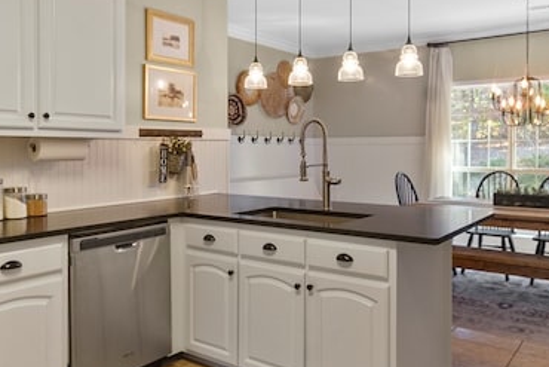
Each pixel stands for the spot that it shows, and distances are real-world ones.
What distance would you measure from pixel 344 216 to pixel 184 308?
109cm

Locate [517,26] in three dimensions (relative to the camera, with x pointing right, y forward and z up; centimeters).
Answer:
(265, 503, 171)

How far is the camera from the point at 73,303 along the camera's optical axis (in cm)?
248

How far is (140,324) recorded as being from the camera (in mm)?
2784

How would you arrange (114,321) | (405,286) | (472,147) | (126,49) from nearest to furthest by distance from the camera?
1. (405,286)
2. (114,321)
3. (126,49)
4. (472,147)

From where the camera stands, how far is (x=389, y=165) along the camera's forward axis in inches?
246

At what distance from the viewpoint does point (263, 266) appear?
260 centimetres

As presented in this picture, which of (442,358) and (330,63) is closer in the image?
(442,358)

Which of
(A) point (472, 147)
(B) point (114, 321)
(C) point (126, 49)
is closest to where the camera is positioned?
(B) point (114, 321)

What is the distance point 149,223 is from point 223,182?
4.18 feet

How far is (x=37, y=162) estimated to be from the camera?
2870mm

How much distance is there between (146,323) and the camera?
9.23 feet

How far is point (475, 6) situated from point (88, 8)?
349cm

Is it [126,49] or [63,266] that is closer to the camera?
[63,266]

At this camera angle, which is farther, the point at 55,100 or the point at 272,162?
the point at 272,162

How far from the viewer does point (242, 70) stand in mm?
5561

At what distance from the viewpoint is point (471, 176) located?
5.69 metres

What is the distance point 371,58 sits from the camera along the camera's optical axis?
20.5 feet

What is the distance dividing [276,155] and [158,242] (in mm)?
3390

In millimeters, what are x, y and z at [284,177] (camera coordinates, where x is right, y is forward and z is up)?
(131, 6216, 88)

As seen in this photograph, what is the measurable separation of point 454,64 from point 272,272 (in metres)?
4.12

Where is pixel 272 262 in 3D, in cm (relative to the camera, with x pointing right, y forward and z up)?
(-1, 256, -39)

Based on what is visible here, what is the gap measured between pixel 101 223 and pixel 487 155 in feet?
14.8
